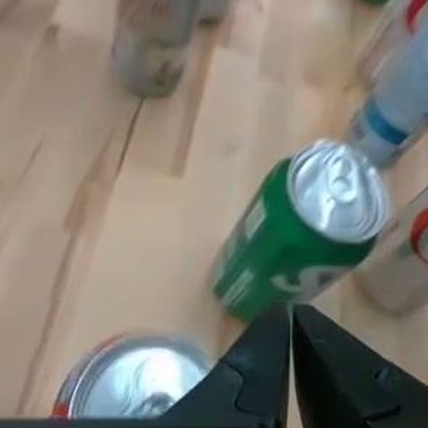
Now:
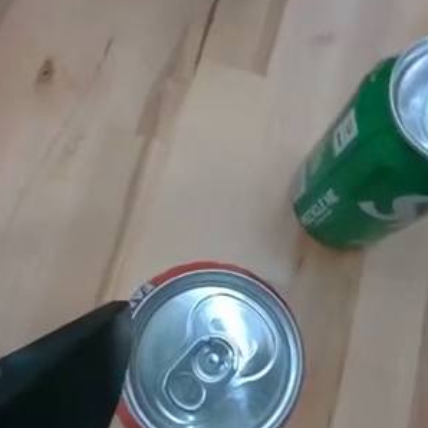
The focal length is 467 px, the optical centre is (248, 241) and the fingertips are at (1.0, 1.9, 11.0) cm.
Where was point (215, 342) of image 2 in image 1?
[157, 397]
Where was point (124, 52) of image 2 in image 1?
[50, 158]
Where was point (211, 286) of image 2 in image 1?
[149, 347]
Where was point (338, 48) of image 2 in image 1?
[243, 155]
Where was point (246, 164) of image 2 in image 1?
[167, 255]
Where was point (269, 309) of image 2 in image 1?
[200, 362]
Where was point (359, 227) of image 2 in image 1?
[272, 301]
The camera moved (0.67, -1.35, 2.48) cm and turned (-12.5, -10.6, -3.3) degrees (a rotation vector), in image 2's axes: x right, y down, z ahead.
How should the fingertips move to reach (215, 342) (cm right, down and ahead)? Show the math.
Same point in image 1: (157, 397)
Lens distortion: small
Without the rotation = (157, 397) rotated by (12.5, 10.6, 3.3) degrees = (241, 285)
Disparity in y = 285 − 342 = -57 px
Pixels from centre = 285 − 241 = 44 px
Depth = (focal length × move down − pixels from centre × move ahead) ÷ disparity = (467 × (-1.35) − 44 × 2.48) ÷ (-57) = (-630.45 − 109.12) ÷ (-57) = -739.57 ÷ (-57) = 13.0 cm
Right of the camera = (x − centre x) × depth ÷ focal length = (215 − 248) × 13.0 ÷ 467 = -0.9 cm
Down from the camera = (y − centre y) × depth ÷ focal length = (342 − 241) × 13.0 ÷ 467 = 2.8 cm
From the fingertips = (right, down, depth) − fingertips = (-0.9, 2.8, 13.0) − (1.0, 1.9, 11.0) = (-1.9, 0.9, 2.0) cm
Between the fingers? no
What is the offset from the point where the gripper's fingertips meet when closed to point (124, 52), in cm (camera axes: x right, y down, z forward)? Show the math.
Same point in image 1: (50, 158)
Lens distortion: small
Without the rotation = (50, 158) rotated by (12.5, 10.6, 3.3) degrees = (144, 46)
Disparity in x = 144 − 124 = 20 px
Pixels from centre = 144 − 248 = -104 px
Depth = (focal length × move right − pixels from centre × move ahead) ÷ disparity = (467 × 0.67 − (-104) × 2.48) ÷ 20 = (312.89 − (-257.92)) ÷ 20 = 570.81 ÷ 20 = 28.5 cm
Right of the camera ≈ -7.7 cm
Down from the camera ≈ -11.7 cm
From the fingertips = (right, down, depth) − fingertips = (-7.7, -11.7, 28.5) − (1.0, 1.9, 11.0) = (-8.7, -13.6, 17.5) cm
Between the fingers? no
